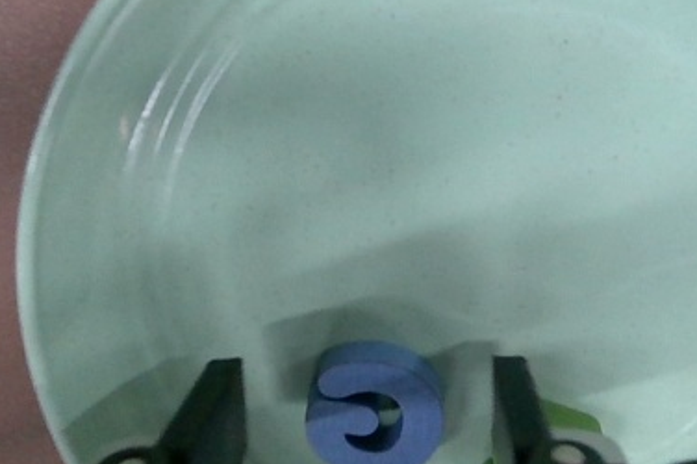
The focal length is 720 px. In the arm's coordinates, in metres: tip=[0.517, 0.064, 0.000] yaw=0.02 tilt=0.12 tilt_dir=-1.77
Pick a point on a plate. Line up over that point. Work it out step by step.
Plate: pixel (581, 69)
Going straight down, the gripper lands at: (366, 390)
Error right in the picture ≈ 0.045 m
Error up in the picture ≈ 0.073 m
Picture right, in the arm's axes = (cos(yaw), sin(yaw)) = (cos(0.02), sin(0.02)) = (1.000, 0.020)
Picture up, in the arm's axes = (-sin(yaw), cos(yaw)) = (-0.020, 1.000)
Move = error right × picture right + error up × picture up = 0.045 × (1.000, 0.020) + 0.073 × (-0.020, 1.000) = (0.044, 0.074) m
New position = tip + move = (0.517, 0.064) + (0.044, 0.074) = (0.561, 0.138) m
Distance to move = √(0.044² + 0.074²) = 0.086 m
Lined up before the move (within 0.02 m)? 0.086 ≥ 0.02, so no
